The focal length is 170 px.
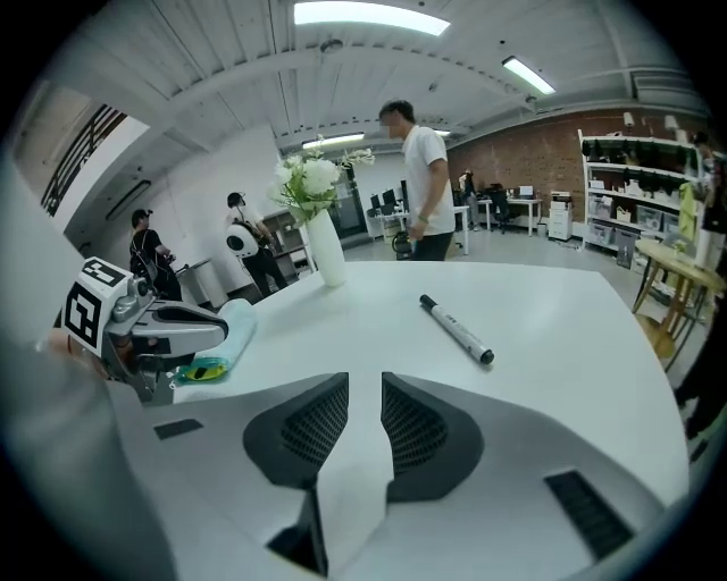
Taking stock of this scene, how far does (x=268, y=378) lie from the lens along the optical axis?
7.85 inches

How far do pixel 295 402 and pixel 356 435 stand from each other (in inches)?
3.69

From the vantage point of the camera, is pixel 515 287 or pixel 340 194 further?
pixel 340 194

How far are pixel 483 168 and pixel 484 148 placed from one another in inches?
20.69

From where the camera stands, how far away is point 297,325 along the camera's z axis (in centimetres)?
31.1

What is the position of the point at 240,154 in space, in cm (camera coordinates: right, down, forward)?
(-196.5, -213.5, 192.6)

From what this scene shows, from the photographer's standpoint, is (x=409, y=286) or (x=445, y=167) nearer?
(x=409, y=286)

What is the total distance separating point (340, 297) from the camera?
0.37 metres

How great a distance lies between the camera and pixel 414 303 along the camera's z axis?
282mm

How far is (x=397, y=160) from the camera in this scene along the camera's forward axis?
4.43 m

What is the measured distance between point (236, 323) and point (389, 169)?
18.520ft

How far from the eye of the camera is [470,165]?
3540 mm

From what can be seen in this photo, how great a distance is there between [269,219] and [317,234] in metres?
2.51

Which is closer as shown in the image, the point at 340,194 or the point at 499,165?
the point at 499,165

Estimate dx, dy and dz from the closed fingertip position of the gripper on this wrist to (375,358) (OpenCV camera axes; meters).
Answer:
(0.019, 0.028, 0.090)

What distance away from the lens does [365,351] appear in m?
0.21

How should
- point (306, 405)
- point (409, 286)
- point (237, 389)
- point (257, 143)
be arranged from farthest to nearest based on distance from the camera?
point (257, 143) → point (409, 286) → point (237, 389) → point (306, 405)

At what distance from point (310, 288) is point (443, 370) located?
1.335 feet

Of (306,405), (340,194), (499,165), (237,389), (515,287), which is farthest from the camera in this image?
(340,194)

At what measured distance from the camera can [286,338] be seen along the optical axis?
277mm

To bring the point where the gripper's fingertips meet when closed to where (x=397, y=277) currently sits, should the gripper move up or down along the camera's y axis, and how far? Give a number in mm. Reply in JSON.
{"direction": "up", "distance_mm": 83}

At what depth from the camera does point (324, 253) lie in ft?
1.33

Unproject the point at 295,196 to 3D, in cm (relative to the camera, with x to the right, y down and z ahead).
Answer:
(-14.7, -19.9, 32.5)

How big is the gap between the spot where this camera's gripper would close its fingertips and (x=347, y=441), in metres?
0.07

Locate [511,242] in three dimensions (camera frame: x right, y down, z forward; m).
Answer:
(2.652, -0.871, 2.503)

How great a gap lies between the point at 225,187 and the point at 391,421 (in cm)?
338.8

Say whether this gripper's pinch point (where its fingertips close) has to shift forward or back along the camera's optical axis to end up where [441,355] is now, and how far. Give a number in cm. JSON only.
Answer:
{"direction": "forward", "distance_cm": 6.7}
